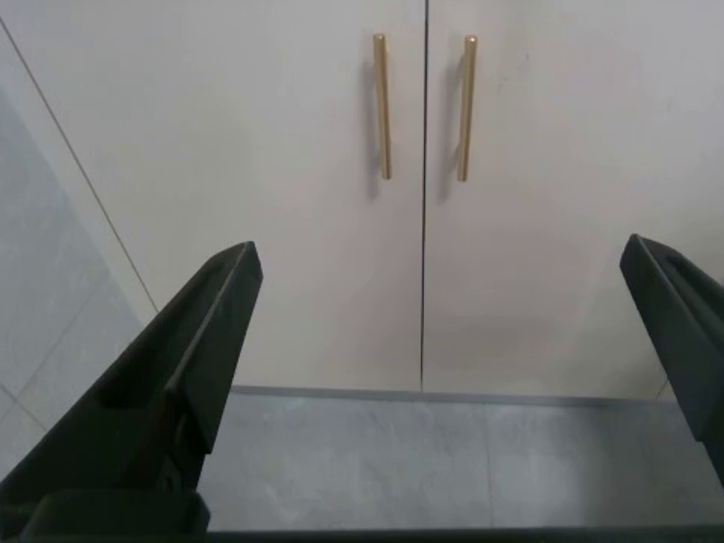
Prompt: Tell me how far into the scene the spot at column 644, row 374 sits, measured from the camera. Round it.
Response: 76 cm

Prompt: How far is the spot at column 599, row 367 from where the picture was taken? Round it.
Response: 76 cm

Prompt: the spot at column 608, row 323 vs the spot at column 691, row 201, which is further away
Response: the spot at column 608, row 323

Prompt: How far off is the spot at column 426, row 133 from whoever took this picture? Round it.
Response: 52 cm

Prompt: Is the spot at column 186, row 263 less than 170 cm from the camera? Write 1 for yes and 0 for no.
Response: 1

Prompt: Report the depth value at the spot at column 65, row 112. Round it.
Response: 56 cm

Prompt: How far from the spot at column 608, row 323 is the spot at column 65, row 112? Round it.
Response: 75 cm

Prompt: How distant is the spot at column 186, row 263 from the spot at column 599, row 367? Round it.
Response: 66 cm

